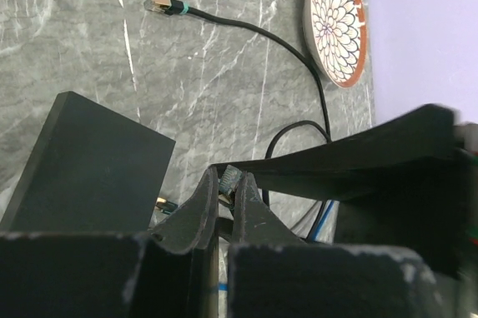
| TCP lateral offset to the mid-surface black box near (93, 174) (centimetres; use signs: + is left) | 11 |
